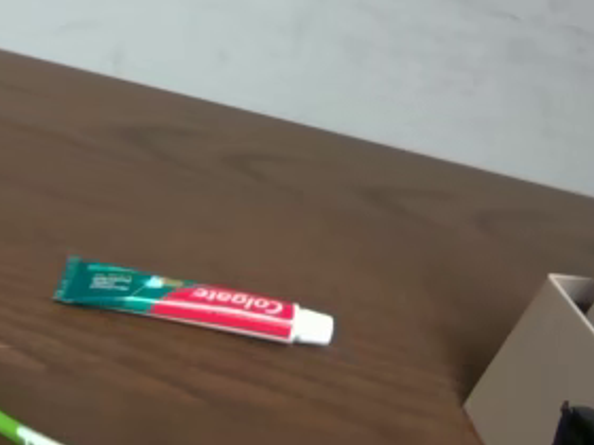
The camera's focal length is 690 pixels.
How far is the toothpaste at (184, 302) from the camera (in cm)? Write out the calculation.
Actual span ≈ 14.5 cm
Endpoints: (63, 278), (331, 333)
Apparent span = √((331 - 63)² + (333 - 278)²) = 274 px
Distance from the camera = focal length × actual span / apparent span = 690 × 14.5 / 274 = 36.5 cm
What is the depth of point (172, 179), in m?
0.493
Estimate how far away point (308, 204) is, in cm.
51.0
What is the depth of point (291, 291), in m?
0.415
